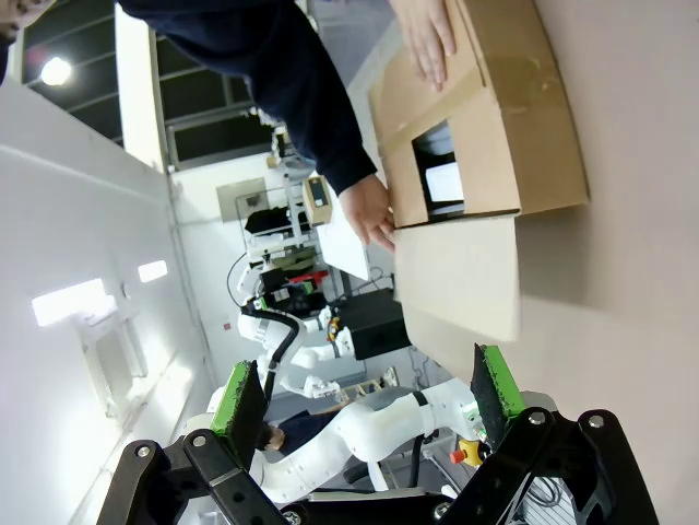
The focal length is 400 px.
Where in the image do you see any box, and how far from the camera (in centimeters)? -> 481,153, 37.1 cm
Say the depth of the spot at pixel 605,342. -> 37.6 cm
